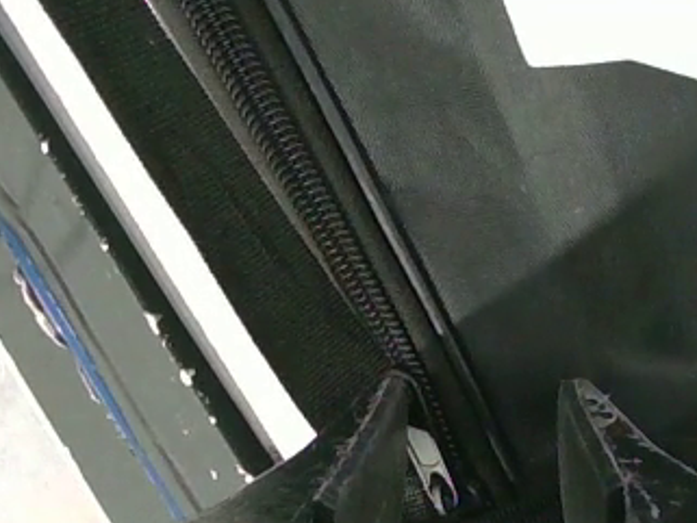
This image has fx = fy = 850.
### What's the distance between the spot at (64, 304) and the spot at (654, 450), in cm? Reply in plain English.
Measured in 3D, the distance from the spot at (64, 304) to the spot at (654, 450) is 34.6 centimeters.

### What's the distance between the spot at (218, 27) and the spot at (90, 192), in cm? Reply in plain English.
Measured in 3D, the distance from the spot at (218, 27) to the spot at (90, 192) is 20.5 centimeters.

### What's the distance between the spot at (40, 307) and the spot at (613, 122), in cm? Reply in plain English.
Measured in 3D, the distance from the spot at (40, 307) to the spot at (613, 122) is 31.2 centimeters.

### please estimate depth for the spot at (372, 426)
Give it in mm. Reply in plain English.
The spot at (372, 426) appears at a camera distance of 120 millimeters.

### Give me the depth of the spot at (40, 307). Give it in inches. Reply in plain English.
The camera sees the spot at (40, 307) at a depth of 16.3 inches.

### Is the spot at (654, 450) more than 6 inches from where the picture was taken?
nope

